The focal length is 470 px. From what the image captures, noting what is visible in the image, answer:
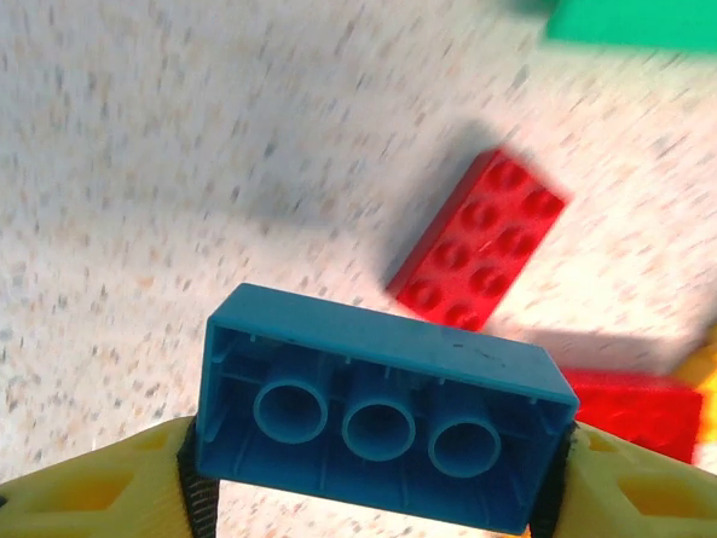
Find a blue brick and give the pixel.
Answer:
(385,404)

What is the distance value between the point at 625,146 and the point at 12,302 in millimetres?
227

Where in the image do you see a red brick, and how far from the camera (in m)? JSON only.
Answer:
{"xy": [478, 238], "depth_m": 0.156}

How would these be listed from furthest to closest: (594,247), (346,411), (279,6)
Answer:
(594,247) > (279,6) > (346,411)

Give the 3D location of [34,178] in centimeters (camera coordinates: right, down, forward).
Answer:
(-10.5, -2.9, 15.4)

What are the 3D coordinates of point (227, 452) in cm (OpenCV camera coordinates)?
(-2.4, 3.4, 8.5)

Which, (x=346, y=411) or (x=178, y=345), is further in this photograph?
(x=178, y=345)

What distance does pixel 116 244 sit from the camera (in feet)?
0.522

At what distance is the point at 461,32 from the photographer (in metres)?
0.166

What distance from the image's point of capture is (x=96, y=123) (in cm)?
15.4

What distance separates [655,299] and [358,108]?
141 mm

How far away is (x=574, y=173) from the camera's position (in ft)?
0.583

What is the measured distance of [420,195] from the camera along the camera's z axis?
17.1 cm

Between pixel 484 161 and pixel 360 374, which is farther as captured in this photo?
pixel 484 161

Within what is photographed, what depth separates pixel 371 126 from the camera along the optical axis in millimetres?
166

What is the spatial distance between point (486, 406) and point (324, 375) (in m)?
0.030

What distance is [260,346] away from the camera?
0.286 feet

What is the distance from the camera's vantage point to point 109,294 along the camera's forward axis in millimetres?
161

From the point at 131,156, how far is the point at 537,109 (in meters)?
0.144
